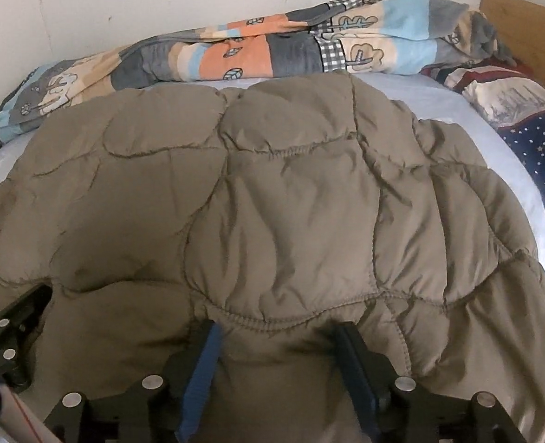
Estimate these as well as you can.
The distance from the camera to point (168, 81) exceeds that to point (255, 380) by 23 inches.
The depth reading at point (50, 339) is 4 inches.
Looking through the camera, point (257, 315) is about 4 inches away.
